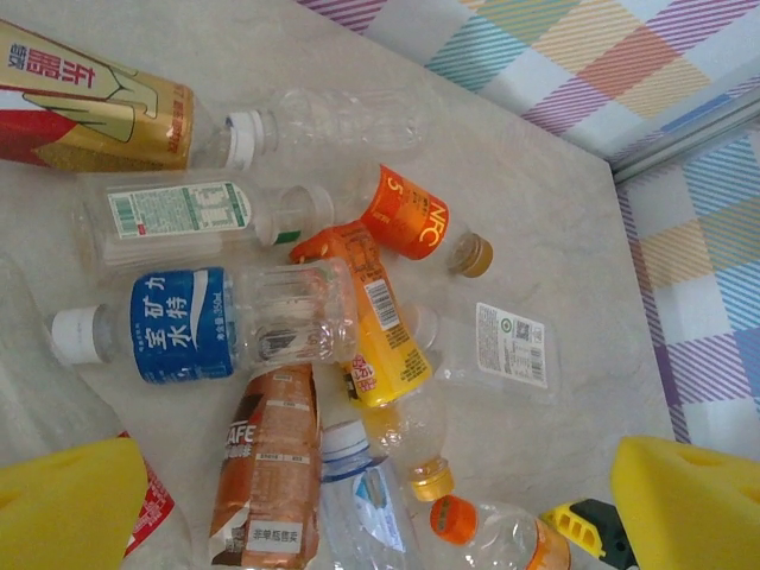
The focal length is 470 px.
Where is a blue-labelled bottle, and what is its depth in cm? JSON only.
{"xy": [185, 325], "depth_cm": 23.7}
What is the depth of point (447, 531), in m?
0.327
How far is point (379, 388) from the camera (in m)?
0.313
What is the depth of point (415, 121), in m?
0.388
